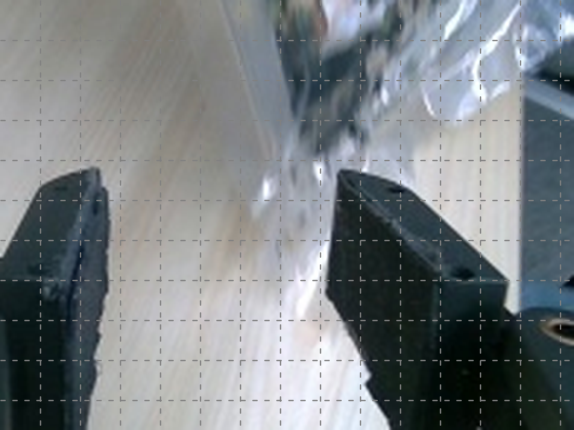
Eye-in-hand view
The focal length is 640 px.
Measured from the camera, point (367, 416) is 19.5 cm away.
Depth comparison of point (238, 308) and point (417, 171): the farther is point (417, 171).
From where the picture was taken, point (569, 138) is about 138.2 cm away.
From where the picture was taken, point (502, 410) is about 7.8 cm away.
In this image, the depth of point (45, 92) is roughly 20.6 cm.
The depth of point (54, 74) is 21.1 cm.
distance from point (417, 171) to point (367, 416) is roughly 9.7 cm
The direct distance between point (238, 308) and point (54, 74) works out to 10.3 cm.
